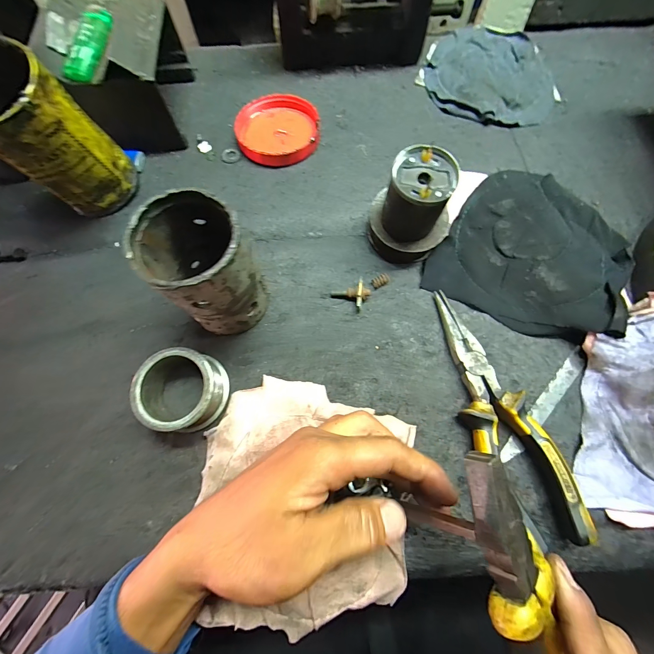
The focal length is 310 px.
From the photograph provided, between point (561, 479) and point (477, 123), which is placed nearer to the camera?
point (561, 479)

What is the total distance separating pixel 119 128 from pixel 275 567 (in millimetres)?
396

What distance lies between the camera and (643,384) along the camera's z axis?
22.7 cm

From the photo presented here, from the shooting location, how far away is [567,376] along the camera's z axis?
254 millimetres

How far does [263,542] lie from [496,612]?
0.373 feet

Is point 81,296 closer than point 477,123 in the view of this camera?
Yes

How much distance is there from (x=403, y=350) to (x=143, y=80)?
332mm

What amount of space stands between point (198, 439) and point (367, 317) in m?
0.17

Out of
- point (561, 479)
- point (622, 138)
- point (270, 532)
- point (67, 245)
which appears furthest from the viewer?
point (622, 138)

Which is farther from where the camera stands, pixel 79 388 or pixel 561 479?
pixel 79 388

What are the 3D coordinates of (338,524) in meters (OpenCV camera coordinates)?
(0.006, 0.096, 0.152)

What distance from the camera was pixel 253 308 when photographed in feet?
0.85

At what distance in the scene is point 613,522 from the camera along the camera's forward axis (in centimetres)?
21.6

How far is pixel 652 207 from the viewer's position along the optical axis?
0.31 m

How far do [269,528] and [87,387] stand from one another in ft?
0.73

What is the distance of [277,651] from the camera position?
370 millimetres

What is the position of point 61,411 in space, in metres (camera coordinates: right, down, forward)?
(-0.226, 0.072, 0.268)

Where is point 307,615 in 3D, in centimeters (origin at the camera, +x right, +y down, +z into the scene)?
(-1.2, 18.6, 20.2)

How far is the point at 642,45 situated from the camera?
41.0cm

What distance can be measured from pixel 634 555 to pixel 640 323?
0.539 ft

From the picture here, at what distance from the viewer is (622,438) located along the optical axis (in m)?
0.23

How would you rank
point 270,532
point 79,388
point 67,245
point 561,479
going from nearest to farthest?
point 270,532, point 561,479, point 79,388, point 67,245

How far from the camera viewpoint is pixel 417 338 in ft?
0.90
